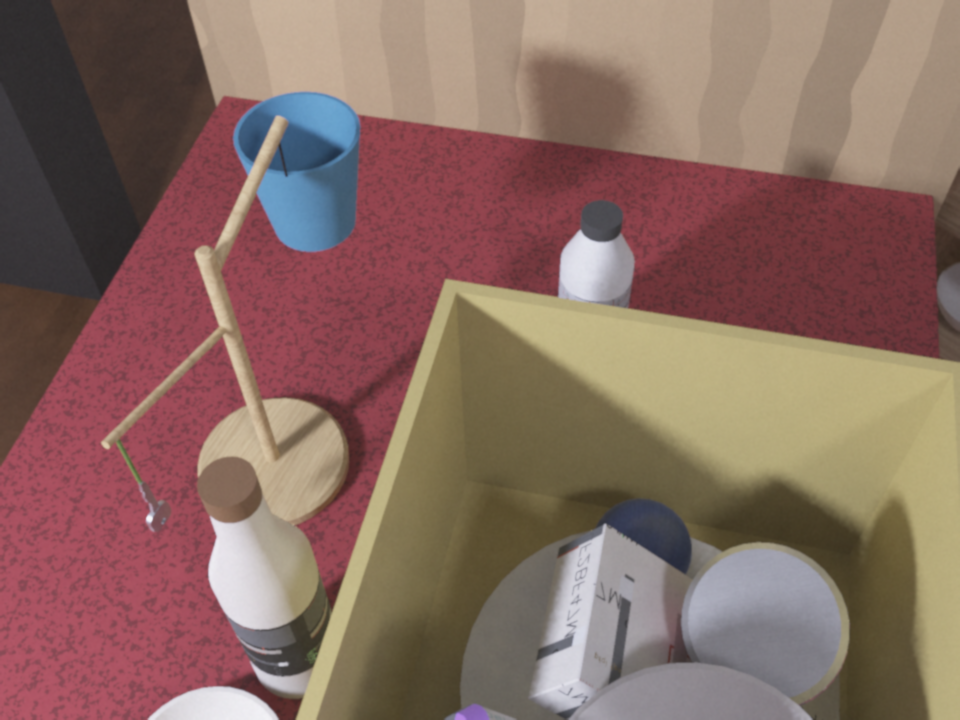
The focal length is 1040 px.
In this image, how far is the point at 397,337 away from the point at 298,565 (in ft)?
1.06

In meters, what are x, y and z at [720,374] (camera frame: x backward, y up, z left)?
(-0.622, -0.009, -0.144)

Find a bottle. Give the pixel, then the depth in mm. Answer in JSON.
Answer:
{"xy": [264, 578], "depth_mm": 573}

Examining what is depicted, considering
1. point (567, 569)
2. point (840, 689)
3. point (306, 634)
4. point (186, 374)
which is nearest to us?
point (567, 569)

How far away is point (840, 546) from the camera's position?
74.2cm

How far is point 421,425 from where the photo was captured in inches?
23.04

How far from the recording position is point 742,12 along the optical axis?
0.87m

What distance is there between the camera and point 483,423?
0.72 m

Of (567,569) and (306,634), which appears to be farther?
(306,634)

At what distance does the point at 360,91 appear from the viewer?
40.72 inches

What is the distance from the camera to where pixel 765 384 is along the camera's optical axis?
24.39 inches

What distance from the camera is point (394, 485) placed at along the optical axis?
543 millimetres

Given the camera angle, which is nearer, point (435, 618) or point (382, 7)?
point (435, 618)

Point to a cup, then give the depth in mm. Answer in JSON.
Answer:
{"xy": [306, 144], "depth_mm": 751}

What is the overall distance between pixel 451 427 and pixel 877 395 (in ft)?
0.86

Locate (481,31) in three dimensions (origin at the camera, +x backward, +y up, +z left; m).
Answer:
(-0.946, 0.298, -0.001)

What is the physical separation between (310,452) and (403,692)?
0.671 feet

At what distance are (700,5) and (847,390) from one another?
415 millimetres

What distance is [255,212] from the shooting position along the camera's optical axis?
97.5 centimetres
